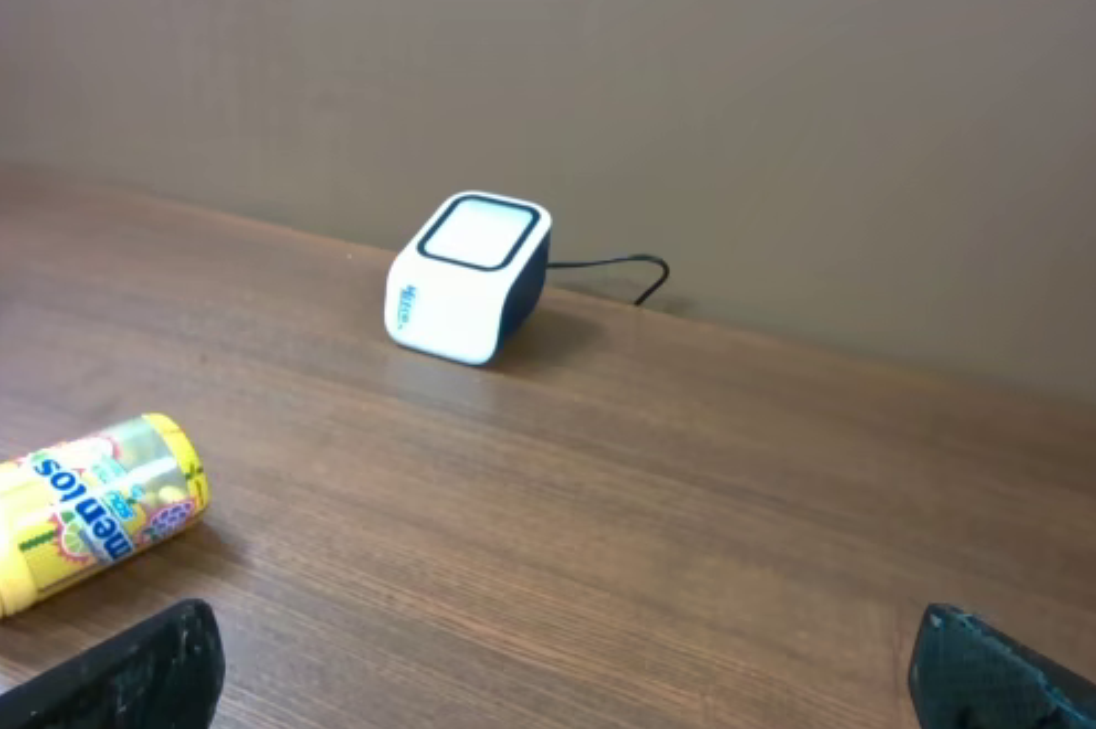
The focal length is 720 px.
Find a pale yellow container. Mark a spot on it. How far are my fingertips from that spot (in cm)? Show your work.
Where the fingertips would meet: pixel (566, 636), depth ≈ 9.5 cm
Pale yellow container: pixel (32, 522), depth ≈ 27.4 cm
Ahead = object depth - fingertip depth = 27.4 - 9.5 = 17.9 cm
Right of the fingertips ≈ -20.6 cm
Down from the fingertips ≈ 2.3 cm
Straight-line distance = sqrt(ahead^2 + right^2 + down^2) = sqrt(17.9^2 + (-20.6)^2 + 2.3^2) = 27.4 cm
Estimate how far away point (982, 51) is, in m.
0.482
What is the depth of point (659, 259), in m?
0.620
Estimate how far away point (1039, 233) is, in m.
0.519
